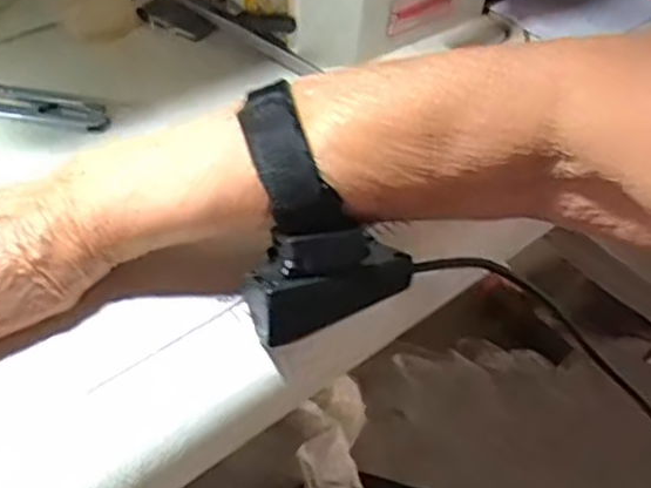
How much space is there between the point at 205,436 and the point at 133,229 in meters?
0.090

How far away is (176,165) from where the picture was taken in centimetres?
31.2

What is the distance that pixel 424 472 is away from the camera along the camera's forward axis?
2.897 feet

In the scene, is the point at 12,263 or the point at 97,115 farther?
the point at 97,115

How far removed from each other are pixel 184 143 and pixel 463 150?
4.50 inches

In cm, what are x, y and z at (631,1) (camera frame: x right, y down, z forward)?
(20.7, -16.4, 51.5)

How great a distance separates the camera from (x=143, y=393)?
0.316 metres

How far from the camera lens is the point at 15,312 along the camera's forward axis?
305 millimetres

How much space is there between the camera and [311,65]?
44.4 cm

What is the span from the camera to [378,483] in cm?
57.1

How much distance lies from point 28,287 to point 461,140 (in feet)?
0.587

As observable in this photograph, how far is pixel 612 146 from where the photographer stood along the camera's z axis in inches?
10.40

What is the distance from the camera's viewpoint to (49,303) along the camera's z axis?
31.2 centimetres

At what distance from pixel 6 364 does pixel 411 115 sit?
193 millimetres

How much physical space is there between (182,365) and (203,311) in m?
0.027

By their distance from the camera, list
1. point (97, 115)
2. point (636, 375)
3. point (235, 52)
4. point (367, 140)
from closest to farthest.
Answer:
point (367, 140)
point (97, 115)
point (235, 52)
point (636, 375)

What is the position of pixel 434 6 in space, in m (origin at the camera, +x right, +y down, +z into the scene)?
(0.067, -0.145, 0.467)

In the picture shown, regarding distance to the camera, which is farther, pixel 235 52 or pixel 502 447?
pixel 502 447

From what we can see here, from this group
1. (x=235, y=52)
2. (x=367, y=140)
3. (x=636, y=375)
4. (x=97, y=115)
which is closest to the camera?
(x=367, y=140)

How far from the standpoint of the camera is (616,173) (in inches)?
10.46

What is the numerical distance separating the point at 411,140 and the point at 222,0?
249 millimetres

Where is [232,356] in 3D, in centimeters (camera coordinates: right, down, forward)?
(-4.0, 4.9, 33.0)
